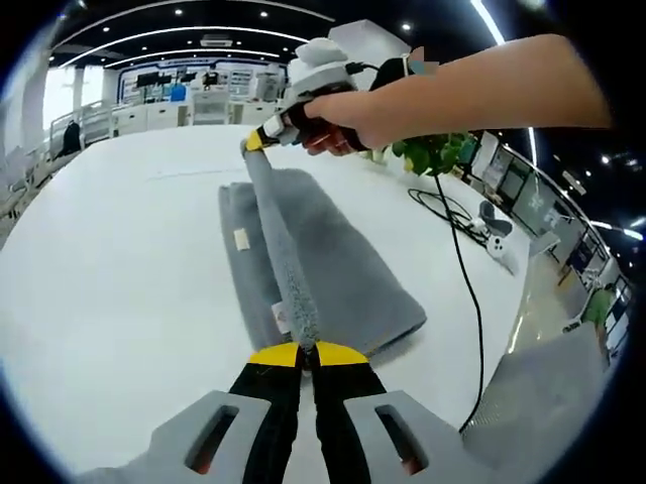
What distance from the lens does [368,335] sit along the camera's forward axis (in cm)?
17.2

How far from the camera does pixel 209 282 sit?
0.657 ft

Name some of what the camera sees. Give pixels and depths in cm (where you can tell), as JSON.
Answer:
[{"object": "white controller", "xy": [503, 252]}, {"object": "black cable", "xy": [465, 276]}, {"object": "grey towel", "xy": [333, 257], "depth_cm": 24.8}, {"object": "green plant", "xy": [434, 156], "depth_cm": 53.8}, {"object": "small label", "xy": [240, 238], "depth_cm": 26.2}, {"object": "white table", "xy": [111, 262]}]

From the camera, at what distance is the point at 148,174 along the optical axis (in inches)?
13.29

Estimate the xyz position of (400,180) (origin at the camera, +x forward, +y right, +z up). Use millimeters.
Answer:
(683, 290, 226)

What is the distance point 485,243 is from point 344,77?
57.7 centimetres

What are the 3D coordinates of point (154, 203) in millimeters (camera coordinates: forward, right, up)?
(273, -267, 70)

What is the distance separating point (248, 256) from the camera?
24.2cm

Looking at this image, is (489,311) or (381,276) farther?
(489,311)

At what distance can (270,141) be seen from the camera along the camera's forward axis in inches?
10.29

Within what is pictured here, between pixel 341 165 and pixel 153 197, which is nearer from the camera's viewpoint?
pixel 153 197

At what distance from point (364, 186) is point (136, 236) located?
508 millimetres

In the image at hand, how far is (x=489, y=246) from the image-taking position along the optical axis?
0.456 m

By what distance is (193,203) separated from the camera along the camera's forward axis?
29.7 centimetres

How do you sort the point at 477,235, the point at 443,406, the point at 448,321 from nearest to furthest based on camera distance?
1. the point at 443,406
2. the point at 448,321
3. the point at 477,235

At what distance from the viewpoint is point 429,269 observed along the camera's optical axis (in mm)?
318

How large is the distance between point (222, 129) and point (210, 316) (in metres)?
0.834

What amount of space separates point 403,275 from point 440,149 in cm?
49.1
